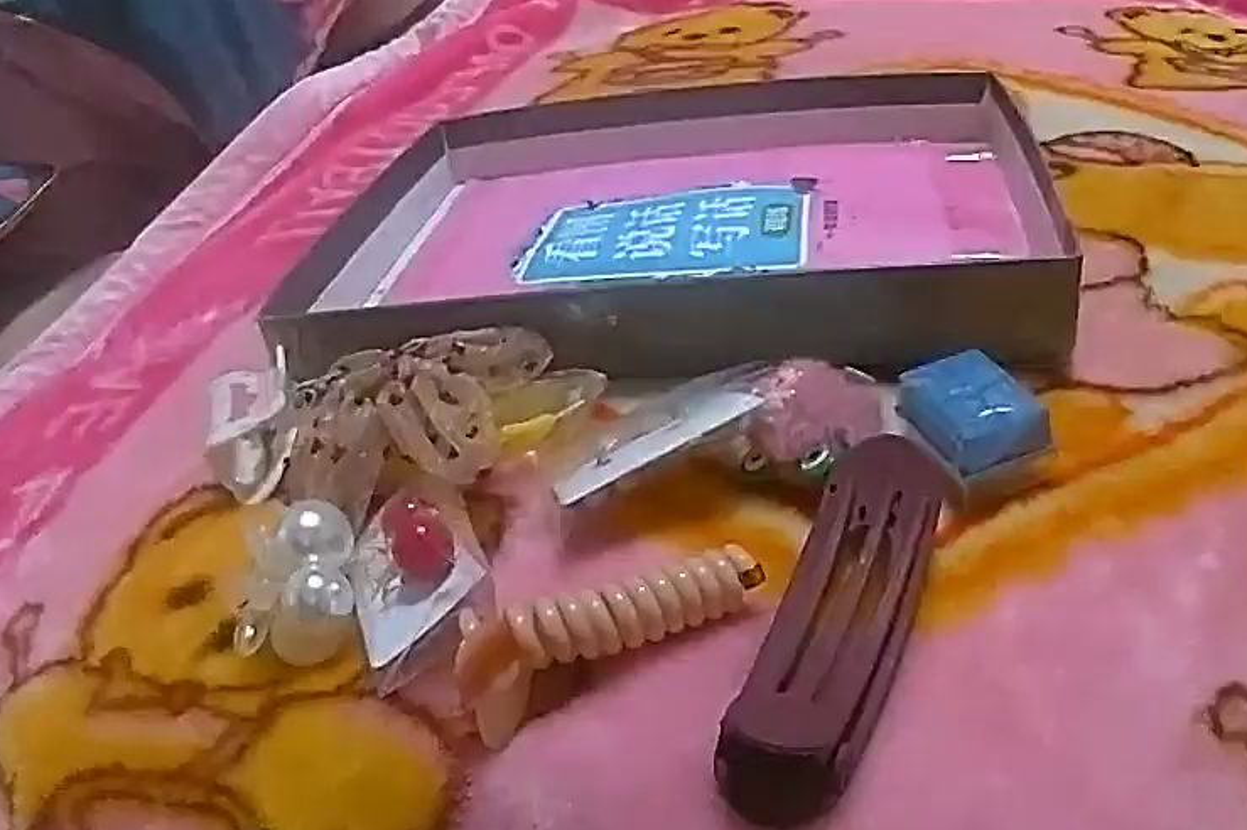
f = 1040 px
Q: Suppose a camera move to centre the shallow grey box at (1009, 307) is too small. Which side of centre will the shallow grey box at (1009, 307) still be on, left or right?
Options: right | left
A: right
Q: Would the shallow grey box at (1009, 307) be cut away before the middle if you cropped the photo bit by bit from its right side?
Options: no | yes
A: yes
